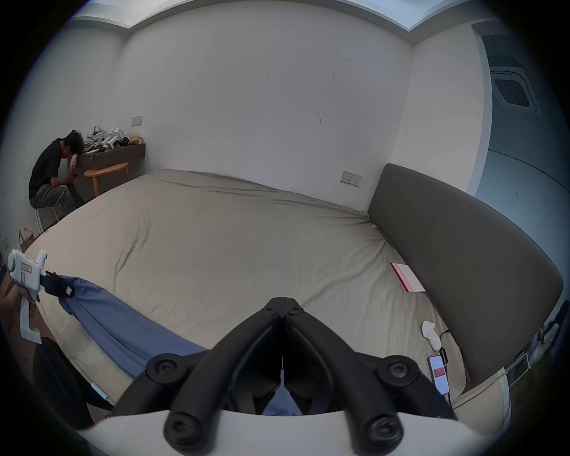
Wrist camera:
[request] How far off is the surface at (298, 224) from whoever took this picture?
[reply] 0.911 meters
[request] Along the optical axis, what's the offset from the surface at (381, 305) to the surface at (412, 206)?
[reply] 0.321 meters
[request] The surface at (166, 151) or the surface at (299, 344): which one is nearer the camera?
[reply] The surface at (299, 344)
[request] How far into the scene is the surface at (323, 103), counting from the camera?
[reply] 1.044 meters
[request] Could you check if the surface at (322, 169) is closer to the camera than 3 meters? Reply YES or NO.
[reply] YES
